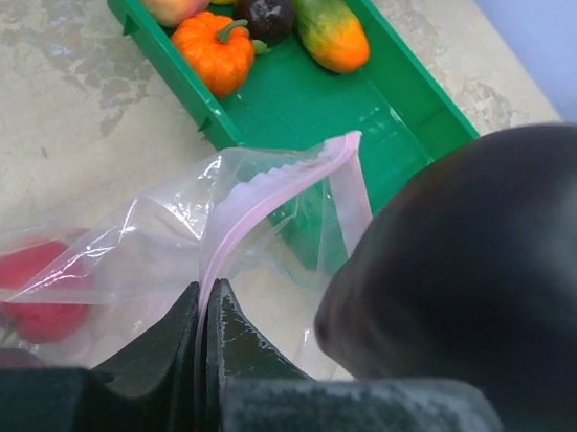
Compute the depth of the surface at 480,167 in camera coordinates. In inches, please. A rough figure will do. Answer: Around 4 in
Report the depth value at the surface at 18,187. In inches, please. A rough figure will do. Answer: Around 14 in
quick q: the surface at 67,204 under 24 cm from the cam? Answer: No
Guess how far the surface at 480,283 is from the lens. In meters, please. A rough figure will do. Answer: Around 0.10 m
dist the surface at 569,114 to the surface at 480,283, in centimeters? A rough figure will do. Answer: Around 74 cm
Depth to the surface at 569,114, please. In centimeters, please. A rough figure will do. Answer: Around 72 cm
